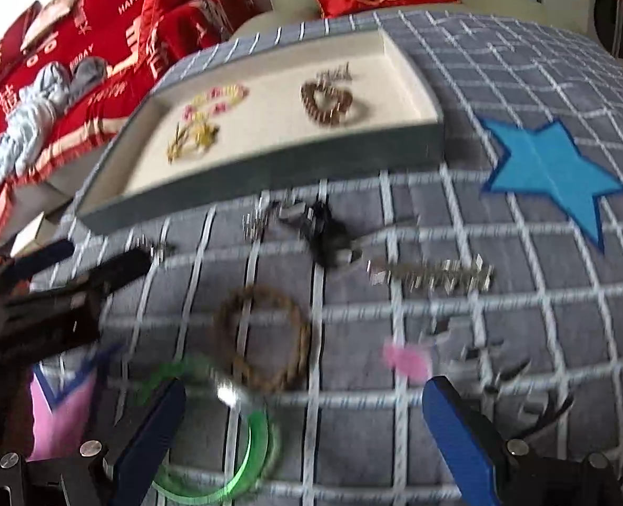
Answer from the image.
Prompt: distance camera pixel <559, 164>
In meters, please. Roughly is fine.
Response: ~0.17 meters.

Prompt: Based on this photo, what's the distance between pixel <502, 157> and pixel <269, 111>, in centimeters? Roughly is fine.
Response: ~20 centimeters.

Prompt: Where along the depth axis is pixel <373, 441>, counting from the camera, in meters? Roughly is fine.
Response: ~0.12 meters.

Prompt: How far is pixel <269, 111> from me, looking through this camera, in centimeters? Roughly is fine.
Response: ~27 centimeters.

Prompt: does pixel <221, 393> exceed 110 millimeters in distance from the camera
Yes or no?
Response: Yes.

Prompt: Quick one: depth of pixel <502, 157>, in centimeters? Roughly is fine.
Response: ~19 centimeters.

